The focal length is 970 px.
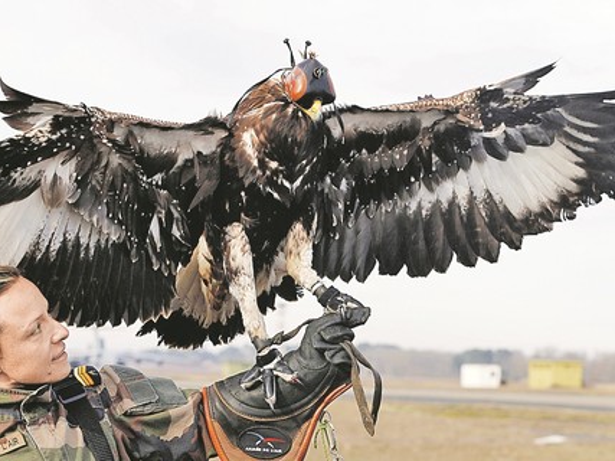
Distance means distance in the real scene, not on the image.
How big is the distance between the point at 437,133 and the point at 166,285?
43.9 inches

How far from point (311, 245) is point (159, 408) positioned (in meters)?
0.84

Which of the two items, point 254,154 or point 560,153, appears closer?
point 254,154

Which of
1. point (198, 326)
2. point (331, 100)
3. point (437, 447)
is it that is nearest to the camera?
point (331, 100)

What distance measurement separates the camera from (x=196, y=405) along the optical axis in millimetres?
2777

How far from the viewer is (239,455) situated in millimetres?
2760

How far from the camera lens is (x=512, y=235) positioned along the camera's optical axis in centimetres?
368

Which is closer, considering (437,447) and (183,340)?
(183,340)

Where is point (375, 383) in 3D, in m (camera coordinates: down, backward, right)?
(0.38, -2.42, 0.17)

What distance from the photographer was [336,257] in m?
3.55

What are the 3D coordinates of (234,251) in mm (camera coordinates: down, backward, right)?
(68, -3136, -239)

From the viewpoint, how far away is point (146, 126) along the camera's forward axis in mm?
3049

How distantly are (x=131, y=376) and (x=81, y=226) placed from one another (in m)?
0.72

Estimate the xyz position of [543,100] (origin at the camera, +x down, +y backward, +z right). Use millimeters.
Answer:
(-463, -3469, 837)

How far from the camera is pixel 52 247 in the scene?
128 inches

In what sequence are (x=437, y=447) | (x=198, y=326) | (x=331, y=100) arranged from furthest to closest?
(x=437, y=447) → (x=198, y=326) → (x=331, y=100)

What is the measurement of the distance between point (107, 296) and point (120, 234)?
217 millimetres

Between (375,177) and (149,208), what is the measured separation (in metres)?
0.86

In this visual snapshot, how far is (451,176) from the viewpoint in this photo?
370cm

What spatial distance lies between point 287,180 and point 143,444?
94cm

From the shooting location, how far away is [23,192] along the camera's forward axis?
3.15 meters

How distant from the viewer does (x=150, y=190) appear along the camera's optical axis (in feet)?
10.6

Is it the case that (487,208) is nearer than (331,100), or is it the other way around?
(331,100)
